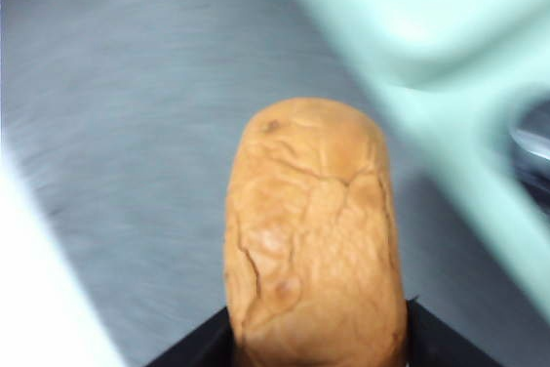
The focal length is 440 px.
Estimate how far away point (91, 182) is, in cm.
28.0
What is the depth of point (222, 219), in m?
0.266
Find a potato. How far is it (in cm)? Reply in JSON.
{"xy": [314, 262], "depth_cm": 9.7}
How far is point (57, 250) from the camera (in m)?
0.276
